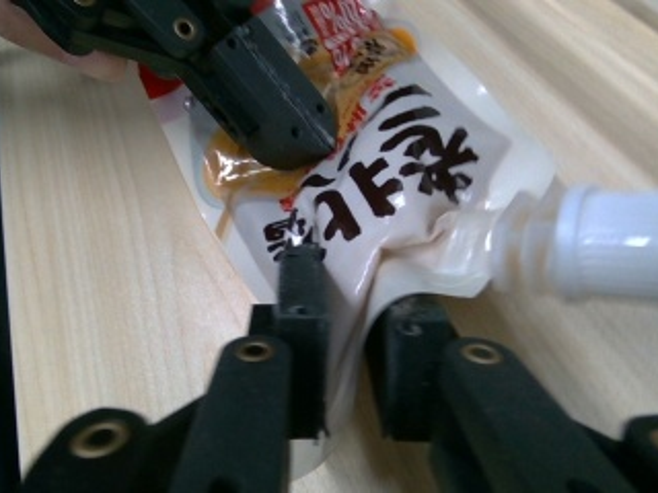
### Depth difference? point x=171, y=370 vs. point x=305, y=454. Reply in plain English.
The front-to-back separation from point x=305, y=454 back to point x=171, y=370 is 0.040 meters.

